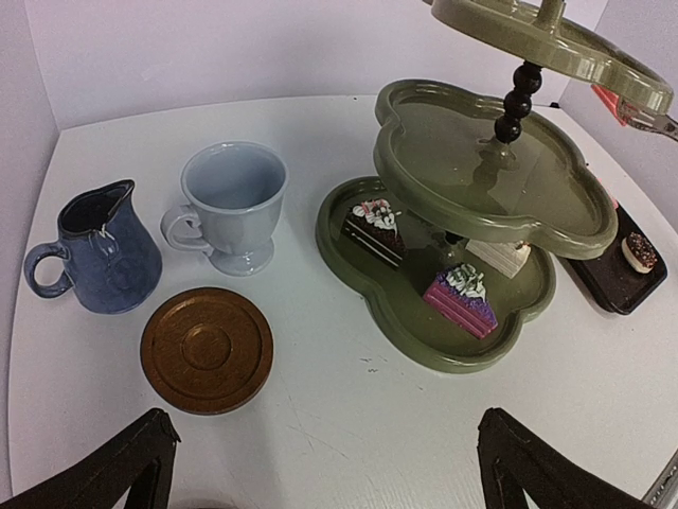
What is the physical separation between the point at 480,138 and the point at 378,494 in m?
0.309

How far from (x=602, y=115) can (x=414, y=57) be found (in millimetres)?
561

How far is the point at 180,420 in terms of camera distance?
0.236 metres

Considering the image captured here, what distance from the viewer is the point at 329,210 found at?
0.376 m

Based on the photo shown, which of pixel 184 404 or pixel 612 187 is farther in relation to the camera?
pixel 612 187

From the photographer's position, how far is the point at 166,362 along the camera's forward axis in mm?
255

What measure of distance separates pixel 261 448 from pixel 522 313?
10.91 inches

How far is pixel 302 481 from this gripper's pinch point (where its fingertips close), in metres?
0.175

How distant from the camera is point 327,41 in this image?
0.514 metres

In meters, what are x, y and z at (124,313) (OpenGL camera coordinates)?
(-0.181, -0.058, -0.282)

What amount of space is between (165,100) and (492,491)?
0.596 meters

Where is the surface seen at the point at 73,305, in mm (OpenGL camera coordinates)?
(-238, -54, -276)

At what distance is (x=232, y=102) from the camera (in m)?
0.519

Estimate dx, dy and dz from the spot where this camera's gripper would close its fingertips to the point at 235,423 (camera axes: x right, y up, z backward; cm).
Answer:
(-7.0, -7.9, -15.0)

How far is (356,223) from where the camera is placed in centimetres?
34.8

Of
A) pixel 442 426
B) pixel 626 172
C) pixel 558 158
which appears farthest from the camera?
pixel 626 172

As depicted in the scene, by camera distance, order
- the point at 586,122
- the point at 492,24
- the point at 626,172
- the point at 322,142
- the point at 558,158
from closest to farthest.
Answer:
the point at 492,24 < the point at 558,158 < the point at 322,142 < the point at 626,172 < the point at 586,122

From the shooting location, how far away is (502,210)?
0.234 metres

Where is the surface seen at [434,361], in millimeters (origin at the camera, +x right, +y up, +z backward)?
(90, -96, -288)

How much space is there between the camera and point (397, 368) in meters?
0.291

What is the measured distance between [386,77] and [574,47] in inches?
20.39

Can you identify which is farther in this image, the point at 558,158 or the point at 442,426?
the point at 558,158

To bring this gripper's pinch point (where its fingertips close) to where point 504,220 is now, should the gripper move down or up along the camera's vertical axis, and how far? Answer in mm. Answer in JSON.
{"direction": "up", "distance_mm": 70}

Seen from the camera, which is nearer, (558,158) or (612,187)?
(558,158)

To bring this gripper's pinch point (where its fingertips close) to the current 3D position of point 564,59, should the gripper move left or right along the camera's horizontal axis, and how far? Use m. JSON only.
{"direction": "right", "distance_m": 0.114}

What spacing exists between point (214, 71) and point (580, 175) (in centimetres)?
50.3

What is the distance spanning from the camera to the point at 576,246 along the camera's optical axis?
202 millimetres
